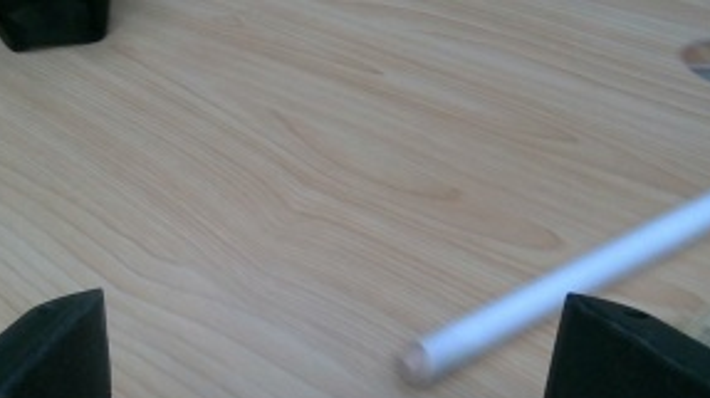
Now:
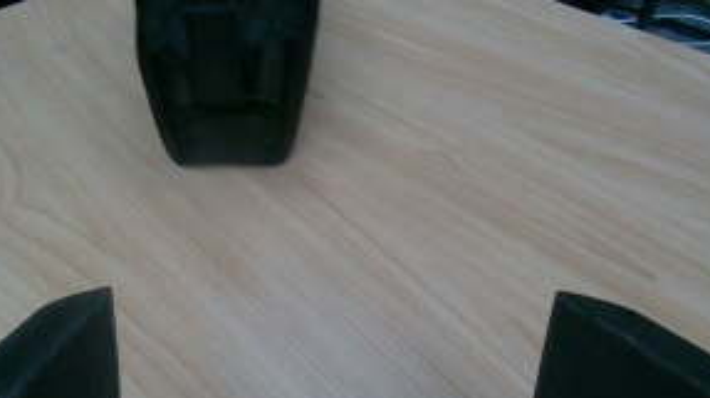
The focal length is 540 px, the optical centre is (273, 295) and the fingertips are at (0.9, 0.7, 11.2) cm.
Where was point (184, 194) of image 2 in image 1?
[22, 71]
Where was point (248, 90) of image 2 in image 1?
out of view
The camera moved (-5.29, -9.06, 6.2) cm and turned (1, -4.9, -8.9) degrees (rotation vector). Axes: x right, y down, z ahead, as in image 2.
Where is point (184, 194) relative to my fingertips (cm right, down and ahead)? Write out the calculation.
Same point in image 1: (22, 71)
Lens distortion: small
With the camera's turn undone = (22, 71) rotated by (-1, 4.9, 8.9) degrees = (112, 58)
Parallax in y = 58 - 194 = -136 px
Pixels from centre = 58 - 295 = -237 px
Depth = (focal length * move down - pixels from centre * move ahead) / parallax = (540 * (-9.06) - (-237) * 6.2) / (-136) = (-4892.4 - (-1469.4)) / (-136) = -3423 / (-136) = 25.2 cm
Right of the camera = (x - centre x) * depth / focal length = (184 - 273) * 25.2 / 540 = -4.2 cm
Down from the camera = (y - centre y) * depth / focal length = (194 - 295) * 25.2 / 540 = -4.7 cm
From the fingertips = (right, down, depth) - fingertips = (-4.2, -4.7, 25.2) - (0.9, 0.7, 11.2) = (-5.1, -5.4, 14.0) cm
Between the fingers? no
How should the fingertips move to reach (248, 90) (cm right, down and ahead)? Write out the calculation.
Same point in image 1: out of view, so can't triangulate
Depth ≈ 22.2 cm
Right of the camera = (x - centre x) * depth / focal length = (248 - 273) * 22.2 / 540 = -1.0 cm
Down from the camera = (y - centre y) * depth / focal length = (90 - 295) * 22.2 / 540 = -8.4 cm
From the fingertips = (right, down, depth) - fingertips = (-1.0, -8.4, 22.2) - (0.9, 0.7, 11.2) = (-1.9, -9.1, 11.0) cm
Between the fingers? no
